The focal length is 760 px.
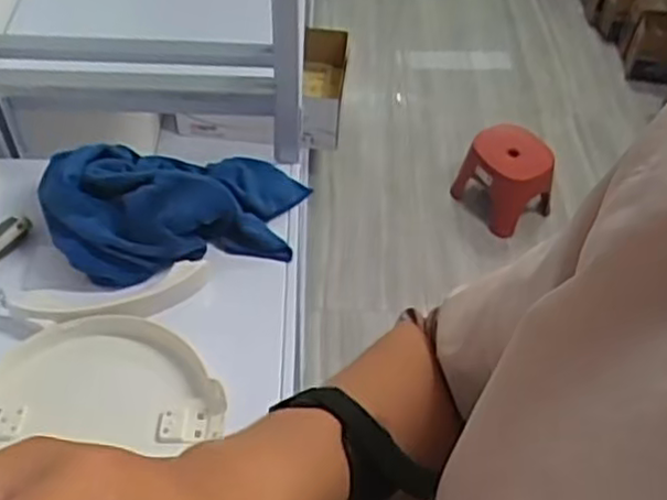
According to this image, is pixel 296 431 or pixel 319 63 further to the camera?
pixel 319 63

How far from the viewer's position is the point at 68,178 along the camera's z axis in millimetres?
790

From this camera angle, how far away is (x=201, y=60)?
2.979 feet

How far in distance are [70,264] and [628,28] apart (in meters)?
2.315

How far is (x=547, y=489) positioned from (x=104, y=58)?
779 millimetres

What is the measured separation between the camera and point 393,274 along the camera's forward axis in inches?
83.84

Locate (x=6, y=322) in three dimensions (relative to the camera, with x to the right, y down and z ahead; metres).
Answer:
(-0.324, 0.071, 0.764)

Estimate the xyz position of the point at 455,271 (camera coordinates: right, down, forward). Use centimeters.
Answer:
(35.5, 6.2, 217.8)

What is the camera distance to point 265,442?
34.4 centimetres

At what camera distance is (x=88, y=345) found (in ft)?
2.400

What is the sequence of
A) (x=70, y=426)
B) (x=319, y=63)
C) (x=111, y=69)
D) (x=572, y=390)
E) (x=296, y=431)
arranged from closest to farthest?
1. (x=572, y=390)
2. (x=296, y=431)
3. (x=70, y=426)
4. (x=111, y=69)
5. (x=319, y=63)

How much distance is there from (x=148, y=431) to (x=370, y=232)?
1.485 meters

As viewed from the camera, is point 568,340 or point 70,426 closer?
point 568,340

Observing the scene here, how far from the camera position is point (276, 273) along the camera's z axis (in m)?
0.845

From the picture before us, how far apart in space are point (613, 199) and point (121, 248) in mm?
584

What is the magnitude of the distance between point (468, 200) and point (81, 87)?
4.852 ft

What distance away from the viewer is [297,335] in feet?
2.967

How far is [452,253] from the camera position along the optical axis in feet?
7.135

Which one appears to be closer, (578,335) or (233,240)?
(578,335)

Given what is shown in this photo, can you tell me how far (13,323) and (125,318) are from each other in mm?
113

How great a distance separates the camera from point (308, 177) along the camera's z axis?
2232 millimetres

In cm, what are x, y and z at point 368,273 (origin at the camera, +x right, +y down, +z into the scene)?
(9.9, 6.6, 211.1)

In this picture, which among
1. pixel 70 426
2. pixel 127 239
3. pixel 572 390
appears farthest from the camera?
pixel 127 239
